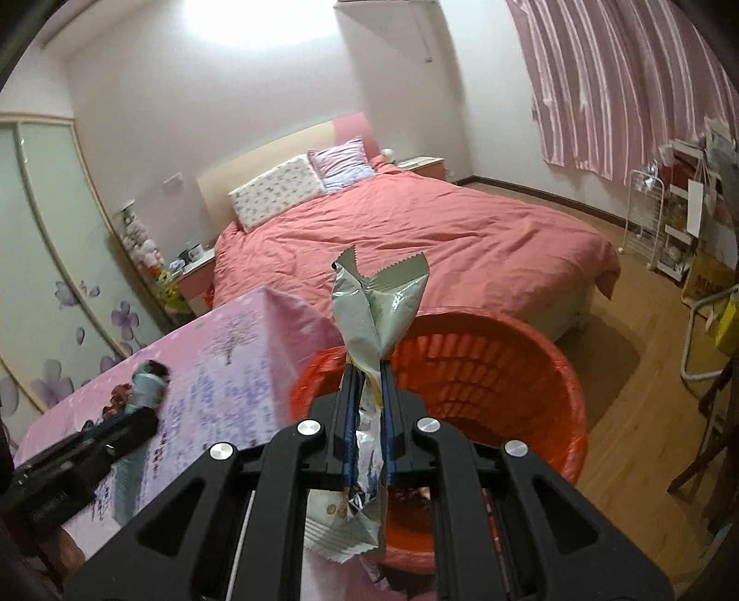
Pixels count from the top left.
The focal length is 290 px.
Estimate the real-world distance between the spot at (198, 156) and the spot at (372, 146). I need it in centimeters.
approx 145.6 centimeters
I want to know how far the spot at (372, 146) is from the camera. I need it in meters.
Roughly 2.167 meters.
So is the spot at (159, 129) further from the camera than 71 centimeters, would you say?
Yes
